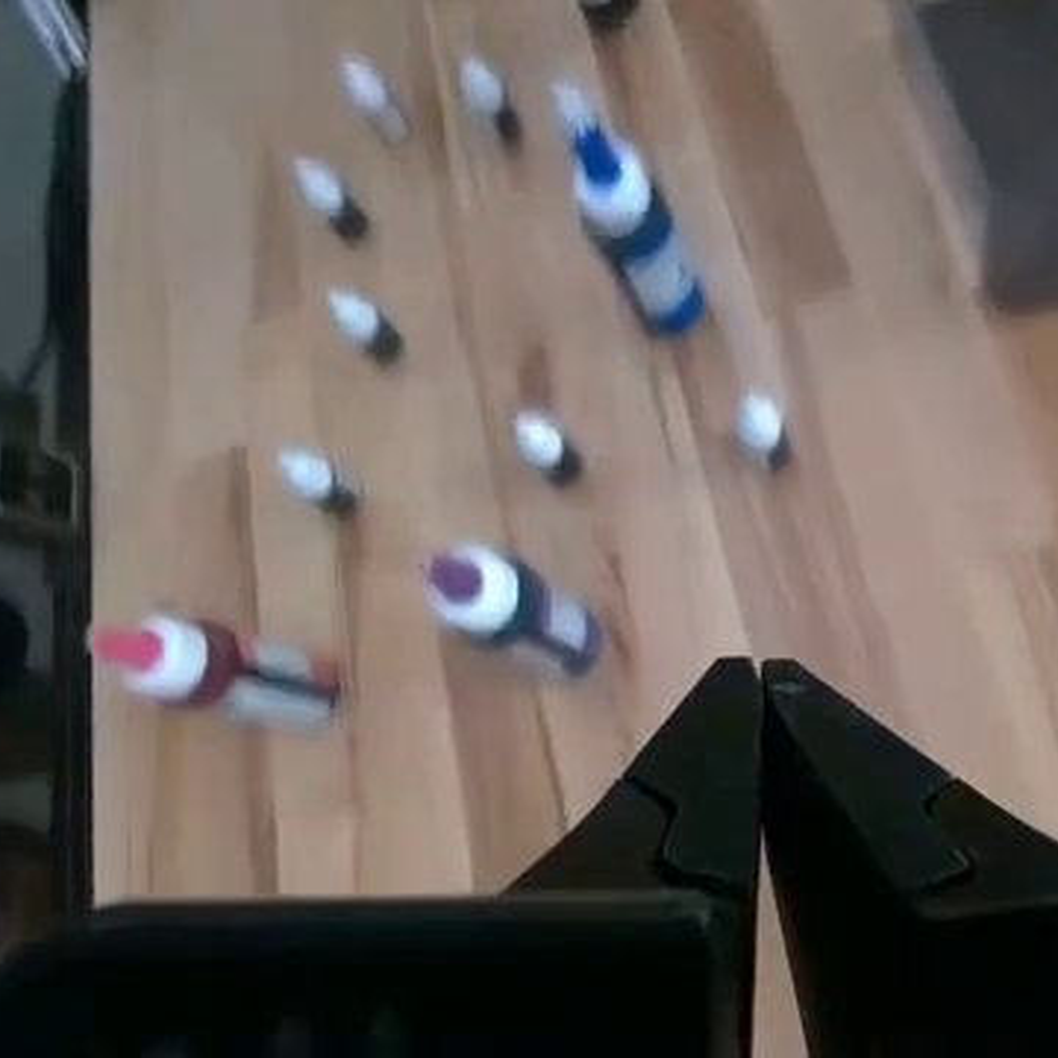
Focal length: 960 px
Input: Estimate depth: the blue-capped bottle at (630,221). Give it in metres. Reply in plain English.
Output: The range from the camera to the blue-capped bottle at (630,221) is 0.356 meters.
Input: Estimate depth: the white cap at (536,436). Give it in metres. Reply in plain English.
Output: The range from the camera to the white cap at (536,436) is 0.389 meters.
Input: Does the blue-capped bottle at (630,221) measure less than 0.07 meters from side to side?
Output: Yes.
Input: Estimate the distance that separates the blue-capped bottle at (630,221) and the white cap at (536,436). Give it in metres. Reply in plain English.
Output: The distance separating the blue-capped bottle at (630,221) and the white cap at (536,436) is roughly 0.093 meters.
